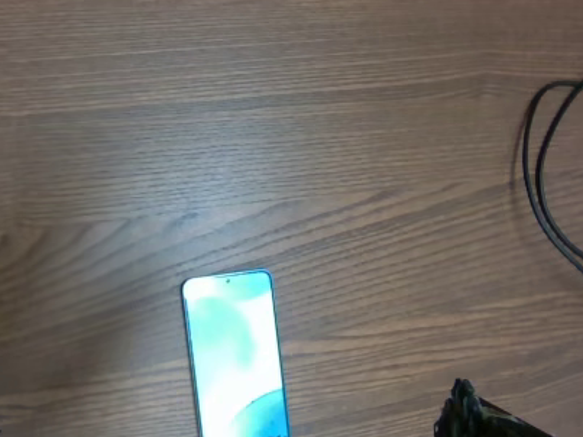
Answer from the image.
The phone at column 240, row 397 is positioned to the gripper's right.
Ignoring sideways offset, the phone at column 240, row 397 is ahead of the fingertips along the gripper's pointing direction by 0.225 metres.
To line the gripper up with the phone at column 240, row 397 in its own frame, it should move 0.014 metres right and 0.210 metres down.
